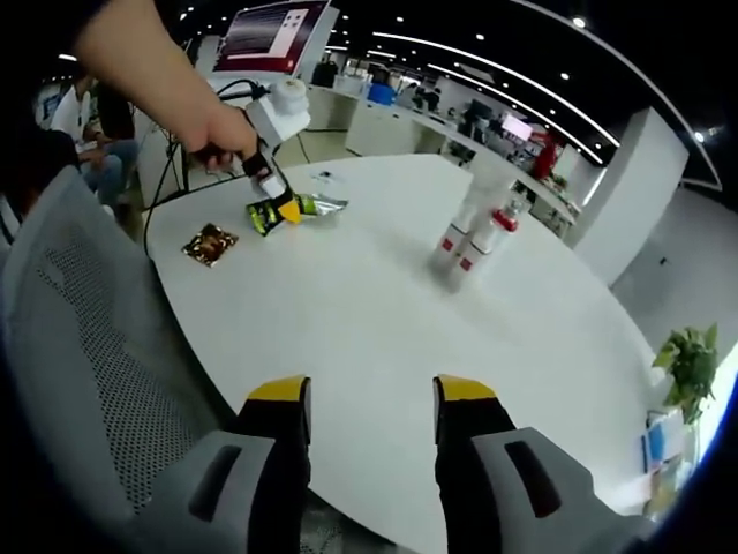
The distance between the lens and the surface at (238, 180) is 39 cm.
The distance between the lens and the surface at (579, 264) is 74 cm.
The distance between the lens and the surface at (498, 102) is 394 cm.
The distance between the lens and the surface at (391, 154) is 263 cm.
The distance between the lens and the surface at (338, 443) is 16 cm.
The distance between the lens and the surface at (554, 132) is 375 cm.
